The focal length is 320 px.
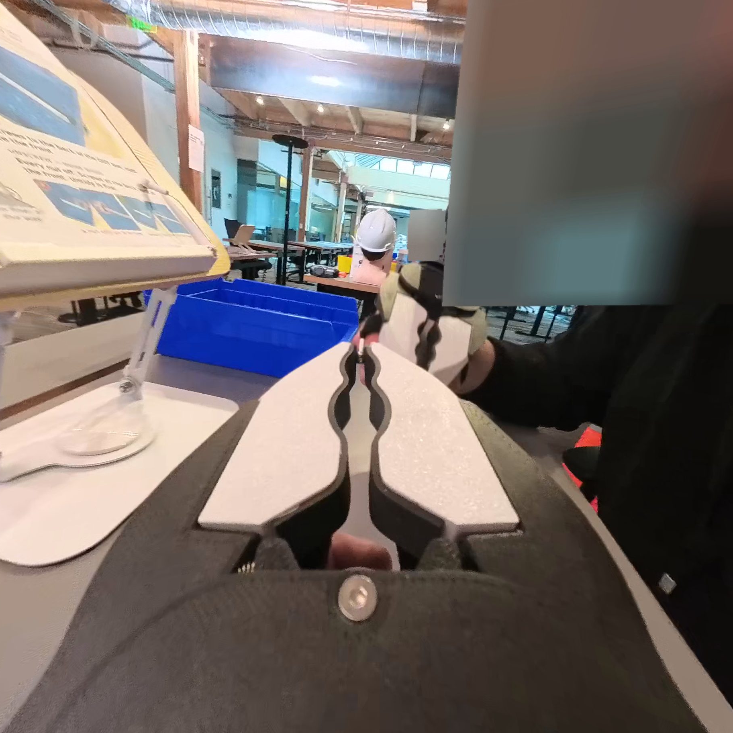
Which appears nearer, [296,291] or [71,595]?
[71,595]

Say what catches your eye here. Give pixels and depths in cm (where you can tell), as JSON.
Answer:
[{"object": "instruction sheet", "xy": [58, 154], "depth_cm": 24.5}, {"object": "white document stand", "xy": [79, 446], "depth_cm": 27.3}, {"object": "thin metal screw", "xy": [361, 349]}]

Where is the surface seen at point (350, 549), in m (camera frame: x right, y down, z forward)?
(-0.008, 0.088, 0.154)

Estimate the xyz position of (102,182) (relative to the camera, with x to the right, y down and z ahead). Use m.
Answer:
(-0.221, -0.154, 0.270)

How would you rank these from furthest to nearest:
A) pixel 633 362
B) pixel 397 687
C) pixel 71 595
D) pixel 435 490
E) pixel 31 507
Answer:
pixel 633 362, pixel 31 507, pixel 71 595, pixel 435 490, pixel 397 687

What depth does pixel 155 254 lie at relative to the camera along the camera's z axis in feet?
0.814

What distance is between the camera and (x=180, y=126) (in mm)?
3678

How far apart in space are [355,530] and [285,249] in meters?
4.031

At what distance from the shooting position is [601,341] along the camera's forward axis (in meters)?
0.384

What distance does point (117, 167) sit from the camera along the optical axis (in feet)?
0.983

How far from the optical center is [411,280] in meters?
0.265

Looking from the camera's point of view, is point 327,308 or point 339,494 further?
point 327,308

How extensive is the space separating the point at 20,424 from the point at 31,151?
235 mm

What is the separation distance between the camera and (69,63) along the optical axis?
4.663 m

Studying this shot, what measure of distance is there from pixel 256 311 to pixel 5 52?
0.940 feet

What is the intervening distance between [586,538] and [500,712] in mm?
35

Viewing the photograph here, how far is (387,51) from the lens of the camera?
10.170ft

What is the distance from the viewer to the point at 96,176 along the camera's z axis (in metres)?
0.266
